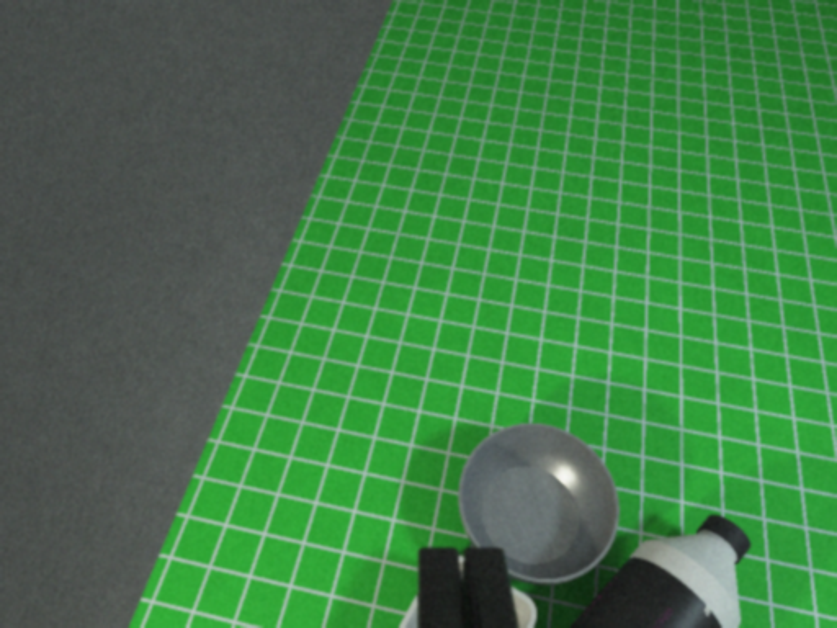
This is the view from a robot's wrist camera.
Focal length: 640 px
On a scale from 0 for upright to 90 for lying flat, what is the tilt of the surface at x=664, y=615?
84°
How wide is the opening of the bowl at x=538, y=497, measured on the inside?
102 mm
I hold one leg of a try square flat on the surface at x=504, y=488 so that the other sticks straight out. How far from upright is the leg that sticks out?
0°
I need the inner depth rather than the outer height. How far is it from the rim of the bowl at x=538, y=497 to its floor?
36 mm
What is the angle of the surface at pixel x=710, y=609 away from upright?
68°
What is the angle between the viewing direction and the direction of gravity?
33°
